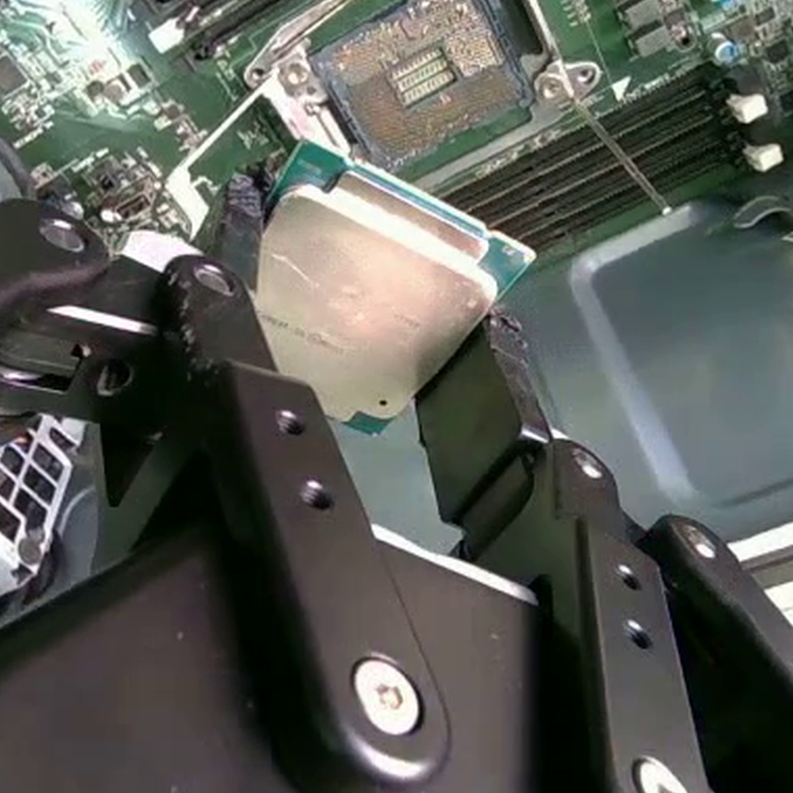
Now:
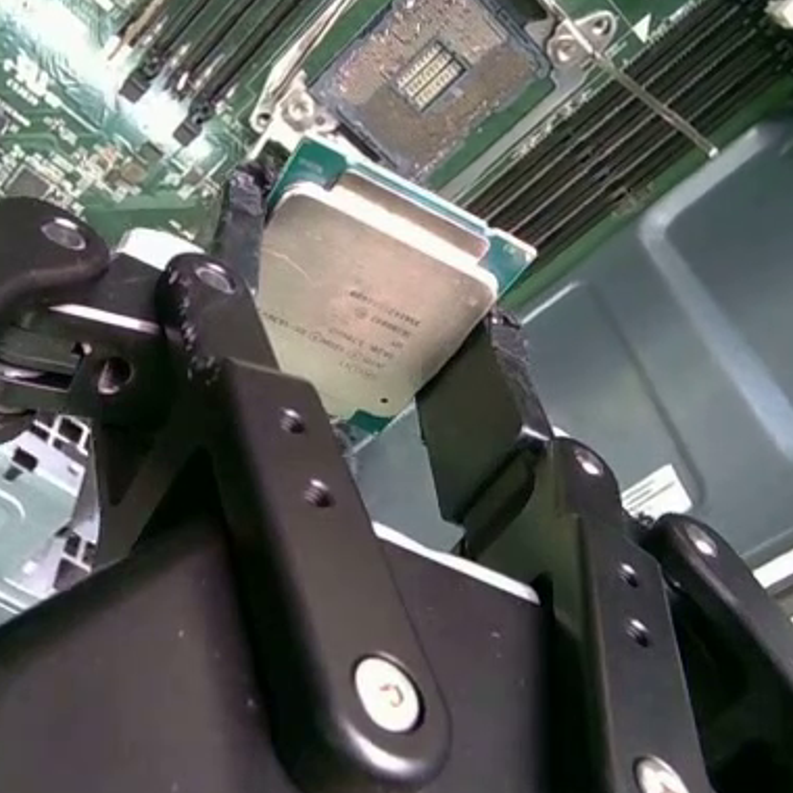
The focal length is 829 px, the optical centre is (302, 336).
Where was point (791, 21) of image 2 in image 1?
[747, 117]
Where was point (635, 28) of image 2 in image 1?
[614, 85]
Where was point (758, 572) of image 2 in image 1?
hidden
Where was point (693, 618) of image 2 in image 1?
on the gripper
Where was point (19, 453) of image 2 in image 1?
out of view
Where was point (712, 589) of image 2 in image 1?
on the gripper
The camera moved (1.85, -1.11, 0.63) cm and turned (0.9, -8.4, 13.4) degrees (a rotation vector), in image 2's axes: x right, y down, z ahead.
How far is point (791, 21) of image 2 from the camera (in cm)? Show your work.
In image 1: (747, 117)
Lens distortion: small
Without the rotation = (747, 117) rotated by (-0.9, 8.4, -13.4) degrees = (844, -9)
Disparity in x = 844 - 791 = 53 px
Pixels from centre = 844 - 302 = 542 px
Depth = (focal length × move right - pixels from centre × move ahead) / disparity = (829 × 1.85 - 542 × 0.63) / 53 = (1533.65 - 341.46) / 53 = 1192.19 / 53 = 22.5 cm
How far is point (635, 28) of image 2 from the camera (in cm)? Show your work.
In image 1: (614, 85)
Lens distortion: small
Without the rotation = (614, 85) rotated by (-0.9, 8.4, -13.4) degrees = (687, 0)
Disparity in x = 687 - 635 = 52 px
Pixels from centre = 687 - 302 = 385 px
Depth = (focal length × move right - pixels from centre × move ahead) / disparity = (829 × 1.85 - 385 × 0.63) / 52 = (1533.65 - 242.55) / 52 = 1291.1 / 52 = 24.8 cm
